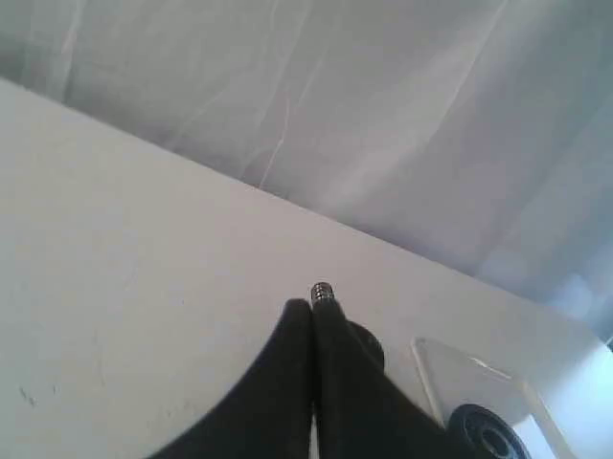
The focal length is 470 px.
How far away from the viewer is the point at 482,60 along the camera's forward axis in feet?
2.212

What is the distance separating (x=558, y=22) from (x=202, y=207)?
0.549 m

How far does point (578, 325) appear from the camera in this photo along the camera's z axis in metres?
0.982

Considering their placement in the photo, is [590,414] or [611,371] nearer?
[590,414]

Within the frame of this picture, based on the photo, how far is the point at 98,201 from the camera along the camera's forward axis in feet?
1.628

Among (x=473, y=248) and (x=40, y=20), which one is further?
(x=473, y=248)

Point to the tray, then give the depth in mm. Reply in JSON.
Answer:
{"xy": [450, 376], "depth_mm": 542}

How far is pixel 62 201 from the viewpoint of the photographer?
0.465 metres

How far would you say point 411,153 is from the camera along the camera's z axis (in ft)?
2.431

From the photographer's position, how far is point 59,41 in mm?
631

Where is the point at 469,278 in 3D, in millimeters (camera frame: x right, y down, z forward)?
(312, 133, 895)

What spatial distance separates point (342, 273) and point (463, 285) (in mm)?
315

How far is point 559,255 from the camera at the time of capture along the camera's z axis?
0.864 meters

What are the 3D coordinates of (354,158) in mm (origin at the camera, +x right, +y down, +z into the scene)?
(79, -79, 740)

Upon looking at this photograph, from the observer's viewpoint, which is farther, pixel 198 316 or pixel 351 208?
pixel 351 208

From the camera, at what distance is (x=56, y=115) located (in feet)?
2.050

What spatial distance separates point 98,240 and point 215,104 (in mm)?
311

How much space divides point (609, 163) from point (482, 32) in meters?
0.322
